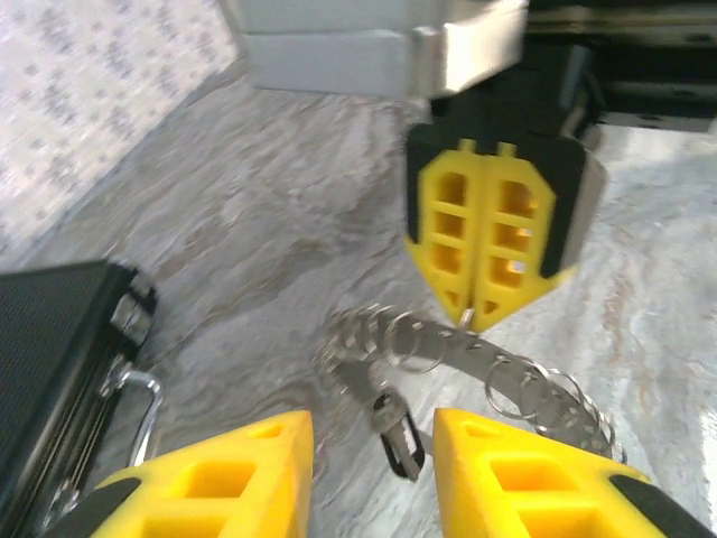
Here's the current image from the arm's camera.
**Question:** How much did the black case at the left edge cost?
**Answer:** The photo can't show what the case cost, so I can't tell.

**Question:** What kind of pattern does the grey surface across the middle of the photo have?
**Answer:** It has a marble-like pattern of wavy, streaky veins.

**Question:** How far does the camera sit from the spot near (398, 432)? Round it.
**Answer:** 23 cm

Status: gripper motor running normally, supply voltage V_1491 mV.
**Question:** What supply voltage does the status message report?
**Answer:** V_1491 mV

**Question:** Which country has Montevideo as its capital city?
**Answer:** Uruguay

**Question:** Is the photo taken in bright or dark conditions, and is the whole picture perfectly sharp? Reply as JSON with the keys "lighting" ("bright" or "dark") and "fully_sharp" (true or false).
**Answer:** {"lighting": "bright", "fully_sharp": false}

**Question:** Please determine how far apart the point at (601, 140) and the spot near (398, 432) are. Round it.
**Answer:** 17 cm

